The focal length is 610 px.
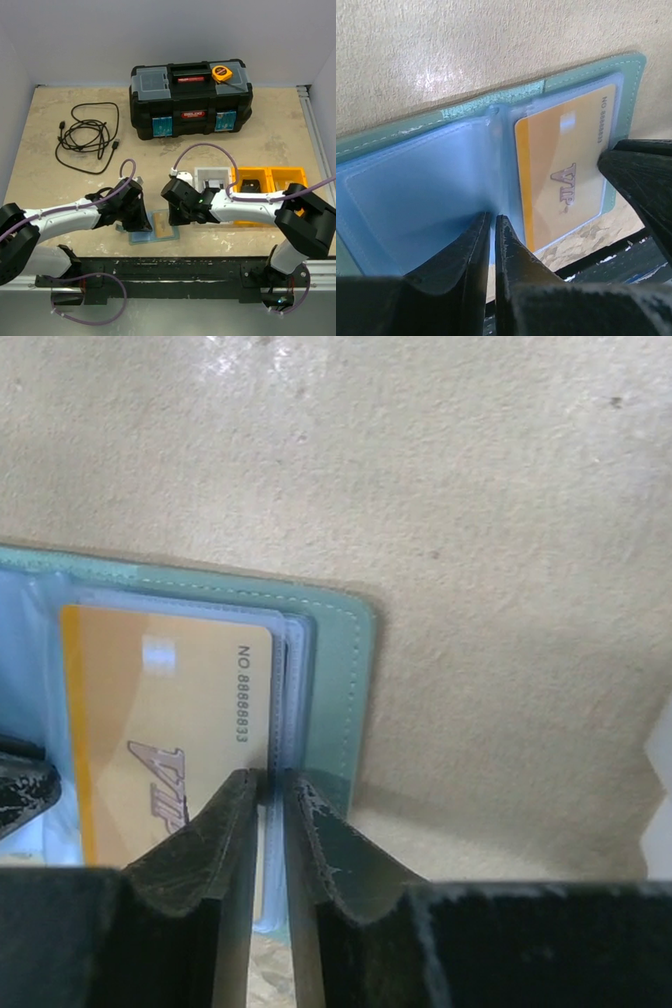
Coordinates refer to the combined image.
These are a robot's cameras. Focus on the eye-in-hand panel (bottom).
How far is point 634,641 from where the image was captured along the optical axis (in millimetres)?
131

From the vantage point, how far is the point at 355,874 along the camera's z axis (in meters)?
0.081

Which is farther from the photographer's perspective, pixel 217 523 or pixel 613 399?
pixel 217 523

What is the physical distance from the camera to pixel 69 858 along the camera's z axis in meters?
0.180

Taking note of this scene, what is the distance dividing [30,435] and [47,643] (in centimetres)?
5.2

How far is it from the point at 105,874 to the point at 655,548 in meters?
0.123

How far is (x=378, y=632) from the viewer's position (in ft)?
0.462

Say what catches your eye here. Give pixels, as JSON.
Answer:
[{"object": "thin slit", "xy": [271, 782]}]

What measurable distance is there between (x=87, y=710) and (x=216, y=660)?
42 millimetres

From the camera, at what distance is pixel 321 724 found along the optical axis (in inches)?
5.90

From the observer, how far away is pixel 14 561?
0.496ft

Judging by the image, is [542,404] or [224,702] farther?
[224,702]

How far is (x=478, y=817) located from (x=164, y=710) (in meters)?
0.083

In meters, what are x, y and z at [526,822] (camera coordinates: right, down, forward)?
(0.045, 0.036, 0.151)

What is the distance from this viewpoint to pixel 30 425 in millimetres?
139

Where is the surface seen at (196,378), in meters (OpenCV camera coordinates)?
(-0.030, -0.063, 0.128)

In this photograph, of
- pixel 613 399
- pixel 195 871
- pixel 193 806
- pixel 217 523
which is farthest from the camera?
pixel 193 806

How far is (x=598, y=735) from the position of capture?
0.458ft
